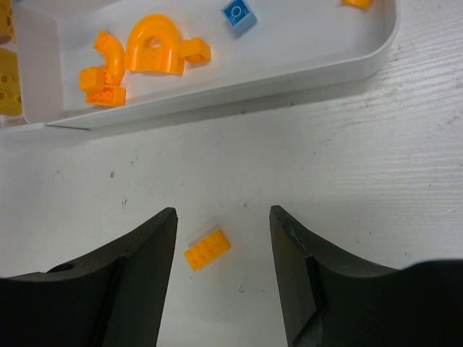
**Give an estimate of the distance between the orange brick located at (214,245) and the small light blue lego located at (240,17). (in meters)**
0.151 meters

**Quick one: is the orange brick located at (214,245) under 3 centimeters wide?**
yep

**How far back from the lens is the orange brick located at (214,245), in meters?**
0.200 meters

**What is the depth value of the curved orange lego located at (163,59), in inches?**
8.0 inches

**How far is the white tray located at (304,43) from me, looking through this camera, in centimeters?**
17.3 centimeters

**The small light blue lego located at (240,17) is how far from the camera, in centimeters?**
18.0 centimeters

